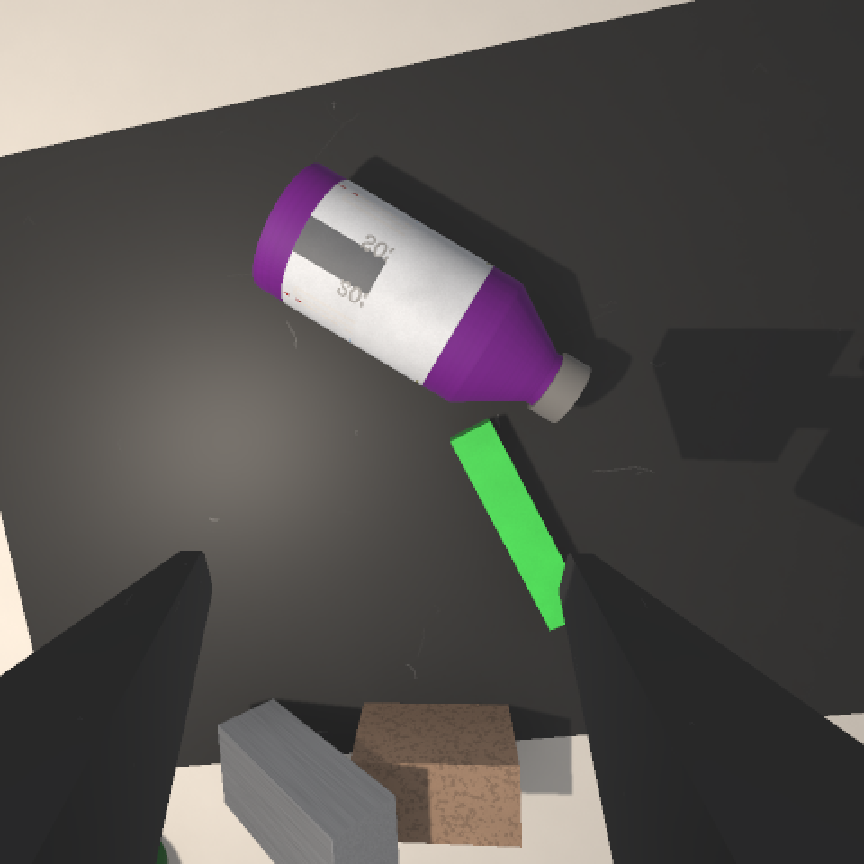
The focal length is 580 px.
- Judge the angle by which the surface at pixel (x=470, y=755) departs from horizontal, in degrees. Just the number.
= 89
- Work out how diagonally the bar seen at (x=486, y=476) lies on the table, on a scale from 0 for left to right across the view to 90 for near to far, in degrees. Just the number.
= 62
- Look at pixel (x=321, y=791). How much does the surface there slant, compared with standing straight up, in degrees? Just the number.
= 0
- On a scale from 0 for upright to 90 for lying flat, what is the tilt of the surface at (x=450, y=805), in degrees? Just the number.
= 90
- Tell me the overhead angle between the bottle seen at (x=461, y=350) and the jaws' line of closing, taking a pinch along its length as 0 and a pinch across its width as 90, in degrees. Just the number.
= 31
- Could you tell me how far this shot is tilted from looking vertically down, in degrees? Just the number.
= 7
